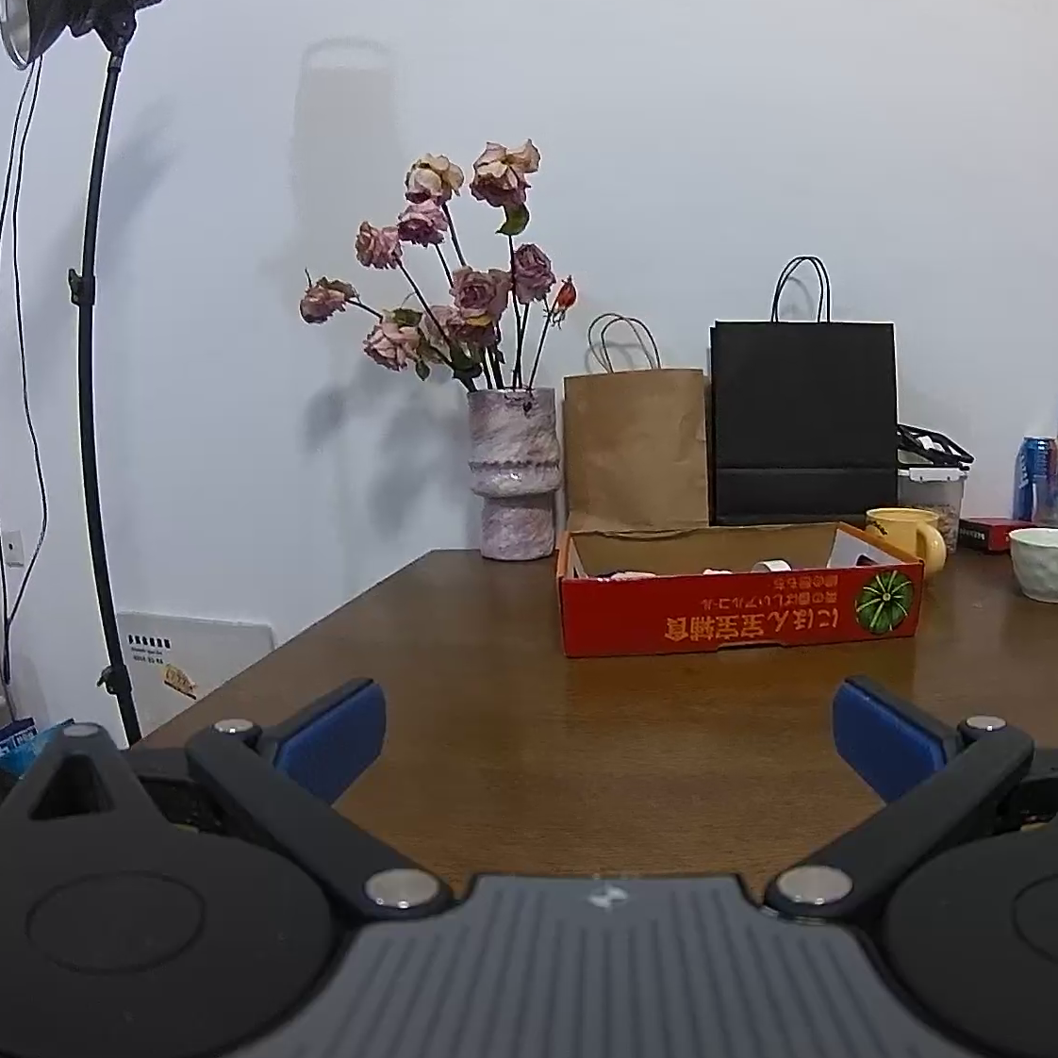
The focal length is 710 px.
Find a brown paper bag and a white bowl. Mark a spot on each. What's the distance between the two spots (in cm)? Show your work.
Brown paper bag: pixel (636, 447), depth ≈ 97.6 cm
White bowl: pixel (1056, 562), depth ≈ 63.5 cm
Difference across the image ≈ 45.7 cm
Depth difference = 97.6 − 63.5 = 34.1 cm
Total distance = √(difference across the image² + depth difference²) = √(45.7² + 34.1²) = 57.0 cm
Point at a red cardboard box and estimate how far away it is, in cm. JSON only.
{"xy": [743, 621], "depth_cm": 58.1}
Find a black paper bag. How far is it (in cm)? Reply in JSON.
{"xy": [804, 423], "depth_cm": 90.4}
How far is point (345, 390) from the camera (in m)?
1.078
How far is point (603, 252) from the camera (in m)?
1.006
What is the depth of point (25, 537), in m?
1.209
